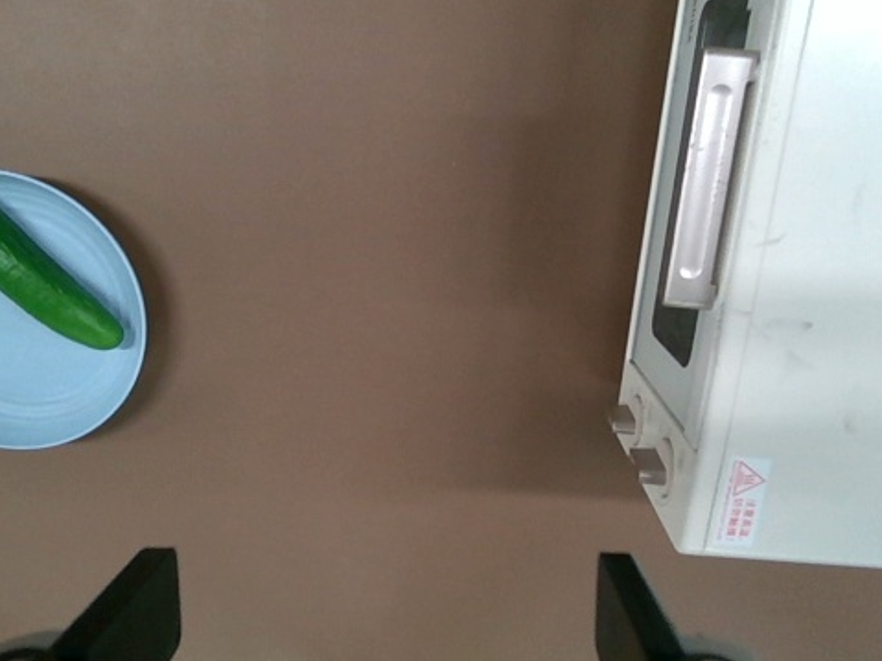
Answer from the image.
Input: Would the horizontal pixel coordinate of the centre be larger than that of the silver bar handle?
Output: no
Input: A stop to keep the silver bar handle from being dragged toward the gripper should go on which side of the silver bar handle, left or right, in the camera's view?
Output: left
